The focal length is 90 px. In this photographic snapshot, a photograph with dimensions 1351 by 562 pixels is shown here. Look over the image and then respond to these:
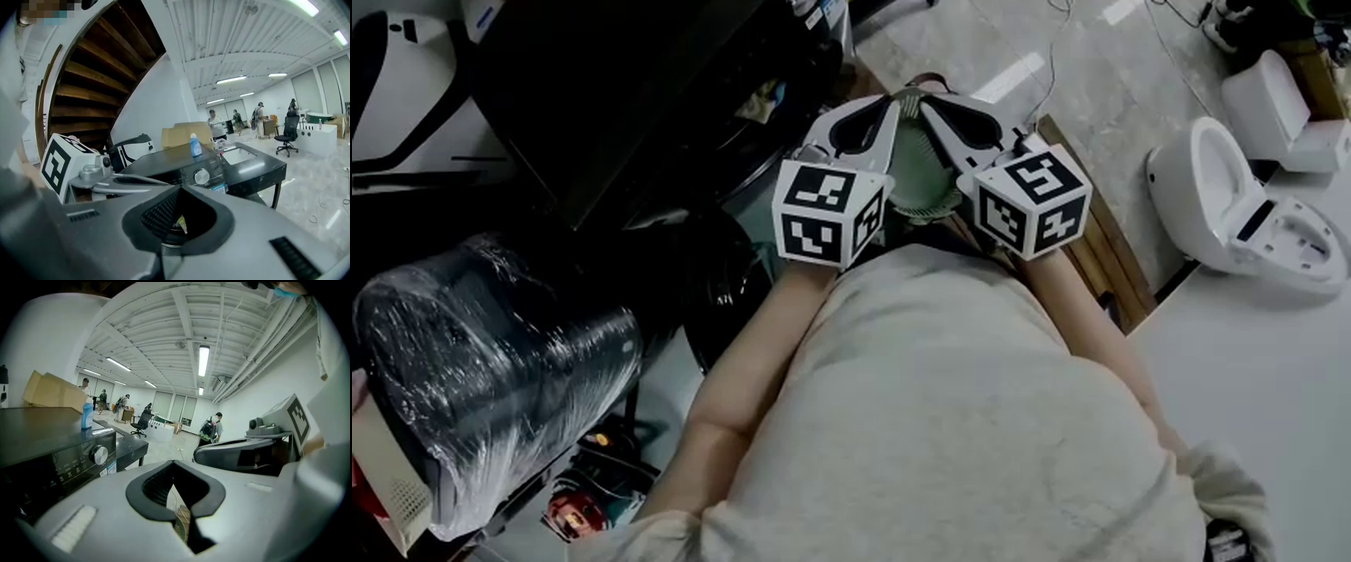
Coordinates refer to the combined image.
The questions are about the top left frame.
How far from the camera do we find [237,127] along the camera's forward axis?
4405mm

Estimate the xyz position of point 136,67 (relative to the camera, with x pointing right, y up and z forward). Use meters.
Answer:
(-0.671, 1.205, 1.274)

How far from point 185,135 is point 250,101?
216.01 inches

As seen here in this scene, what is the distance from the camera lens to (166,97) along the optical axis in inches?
58.63

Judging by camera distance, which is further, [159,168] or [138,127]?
[138,127]

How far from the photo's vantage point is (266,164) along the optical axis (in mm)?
518

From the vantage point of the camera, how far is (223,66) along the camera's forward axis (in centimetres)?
219.9

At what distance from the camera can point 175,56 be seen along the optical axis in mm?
1441

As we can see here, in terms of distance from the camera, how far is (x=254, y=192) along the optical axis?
1.606ft

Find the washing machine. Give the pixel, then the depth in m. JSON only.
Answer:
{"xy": [168, 161], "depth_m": 0.497}

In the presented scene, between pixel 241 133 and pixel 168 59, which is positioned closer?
pixel 168 59

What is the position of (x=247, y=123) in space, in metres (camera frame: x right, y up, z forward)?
(4.023, 0.919, 4.295)

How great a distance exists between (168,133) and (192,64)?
6.653 ft

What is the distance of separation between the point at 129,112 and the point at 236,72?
382.7cm

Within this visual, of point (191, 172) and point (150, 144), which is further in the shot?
point (150, 144)

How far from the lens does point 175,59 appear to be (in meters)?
1.495

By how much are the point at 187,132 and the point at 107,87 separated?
1332 mm

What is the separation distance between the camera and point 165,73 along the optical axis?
1446 mm
